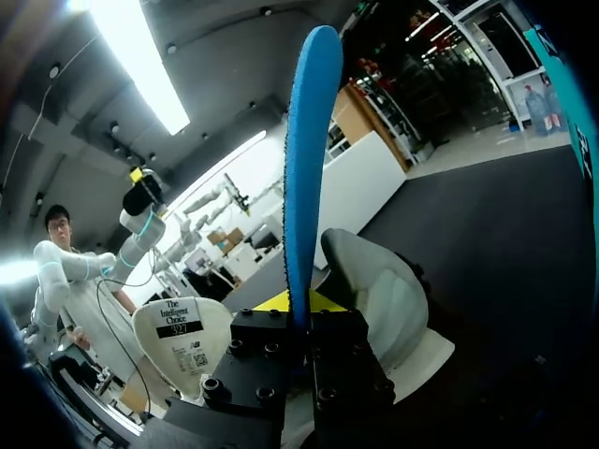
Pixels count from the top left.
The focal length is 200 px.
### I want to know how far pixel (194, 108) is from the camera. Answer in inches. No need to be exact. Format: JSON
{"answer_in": 117}

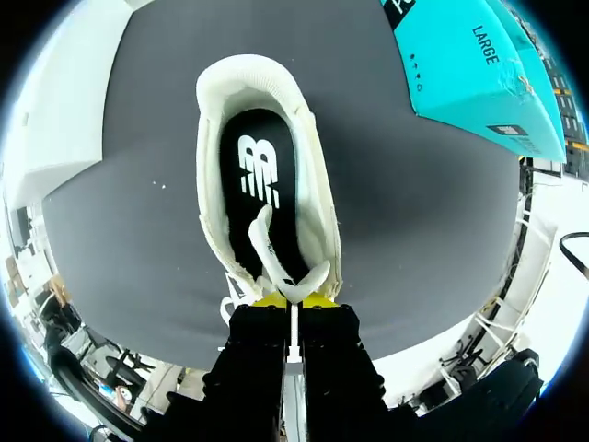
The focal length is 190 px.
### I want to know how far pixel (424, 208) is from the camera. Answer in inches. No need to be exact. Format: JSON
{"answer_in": 8}

